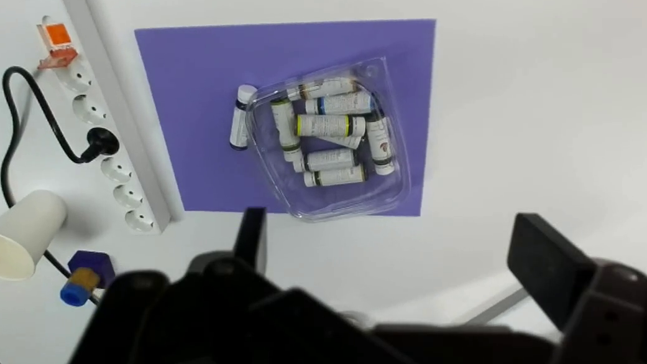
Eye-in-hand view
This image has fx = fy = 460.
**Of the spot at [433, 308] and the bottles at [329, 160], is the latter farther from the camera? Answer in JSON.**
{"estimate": false}

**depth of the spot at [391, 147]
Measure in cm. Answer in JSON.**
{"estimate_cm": 54.7}

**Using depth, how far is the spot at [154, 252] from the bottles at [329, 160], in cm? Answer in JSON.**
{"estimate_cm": 34.9}

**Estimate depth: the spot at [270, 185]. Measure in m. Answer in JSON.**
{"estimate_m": 0.605}

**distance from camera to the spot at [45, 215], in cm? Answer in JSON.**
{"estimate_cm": 63.3}

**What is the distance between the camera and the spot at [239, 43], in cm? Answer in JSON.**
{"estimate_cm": 50.3}

